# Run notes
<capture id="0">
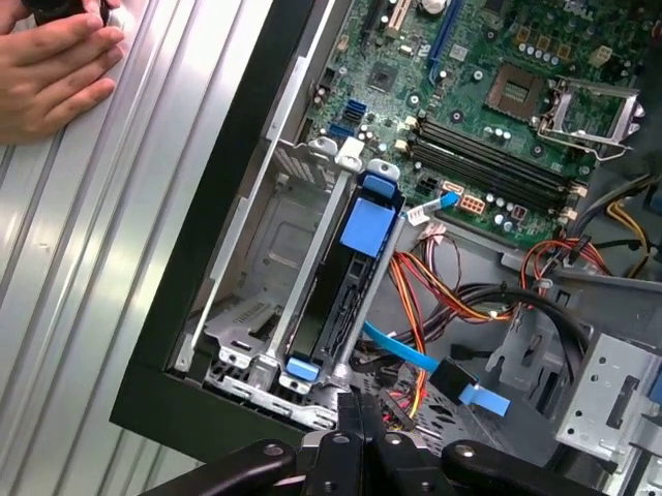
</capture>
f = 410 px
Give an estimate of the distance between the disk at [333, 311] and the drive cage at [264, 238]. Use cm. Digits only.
17.0
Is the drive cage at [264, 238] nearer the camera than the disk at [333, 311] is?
No.
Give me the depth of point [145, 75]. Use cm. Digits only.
37.8
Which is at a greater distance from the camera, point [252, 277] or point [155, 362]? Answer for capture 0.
point [252, 277]
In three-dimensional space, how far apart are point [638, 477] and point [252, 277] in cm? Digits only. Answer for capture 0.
29.9
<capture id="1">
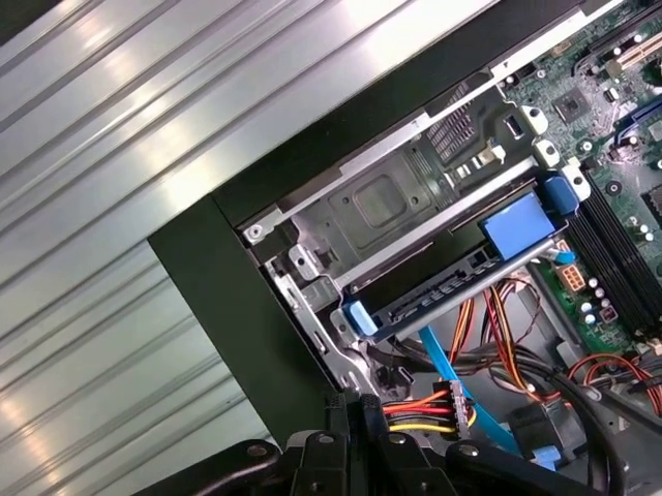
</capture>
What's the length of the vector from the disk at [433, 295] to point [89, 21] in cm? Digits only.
37.9
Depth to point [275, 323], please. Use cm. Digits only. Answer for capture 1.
17.7
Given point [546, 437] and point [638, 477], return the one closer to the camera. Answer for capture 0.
point [638, 477]
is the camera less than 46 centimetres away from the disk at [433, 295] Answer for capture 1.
Yes.
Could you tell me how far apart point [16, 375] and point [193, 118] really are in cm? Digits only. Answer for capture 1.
28.6
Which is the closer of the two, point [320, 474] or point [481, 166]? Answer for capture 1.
point [320, 474]
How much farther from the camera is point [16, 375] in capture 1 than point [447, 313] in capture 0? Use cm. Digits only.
5.8
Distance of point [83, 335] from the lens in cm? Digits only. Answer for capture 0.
38.8
